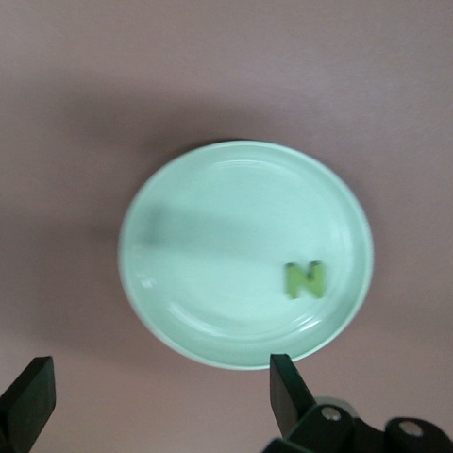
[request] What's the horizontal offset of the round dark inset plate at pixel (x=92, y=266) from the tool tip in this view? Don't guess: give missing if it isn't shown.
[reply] missing
